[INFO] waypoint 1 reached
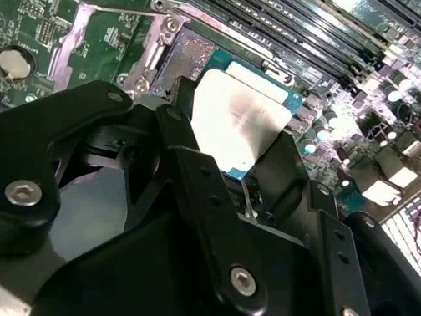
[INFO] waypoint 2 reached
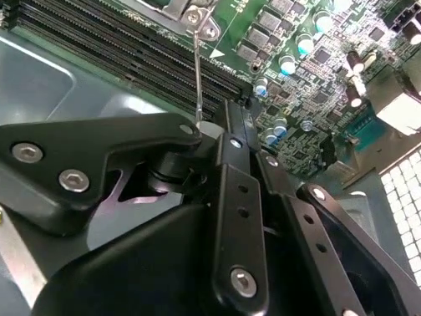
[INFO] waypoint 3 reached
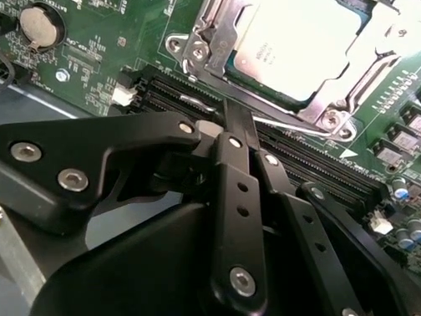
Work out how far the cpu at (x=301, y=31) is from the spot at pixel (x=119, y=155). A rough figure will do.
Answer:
approximately 9 centimetres
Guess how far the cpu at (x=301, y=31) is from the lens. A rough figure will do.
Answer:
approximately 13 centimetres
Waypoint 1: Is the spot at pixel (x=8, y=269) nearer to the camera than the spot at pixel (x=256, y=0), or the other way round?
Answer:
the spot at pixel (x=8, y=269)
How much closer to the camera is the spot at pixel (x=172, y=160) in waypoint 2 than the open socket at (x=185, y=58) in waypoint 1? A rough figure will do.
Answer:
10 centimetres
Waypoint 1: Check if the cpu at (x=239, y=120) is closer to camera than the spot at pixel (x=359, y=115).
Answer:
yep
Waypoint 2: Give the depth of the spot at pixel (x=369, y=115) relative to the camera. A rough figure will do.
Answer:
approximately 20 centimetres
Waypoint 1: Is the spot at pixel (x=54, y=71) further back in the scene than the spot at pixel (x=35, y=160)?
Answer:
yep
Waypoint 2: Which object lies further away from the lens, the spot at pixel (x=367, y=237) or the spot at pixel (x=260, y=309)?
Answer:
the spot at pixel (x=367, y=237)
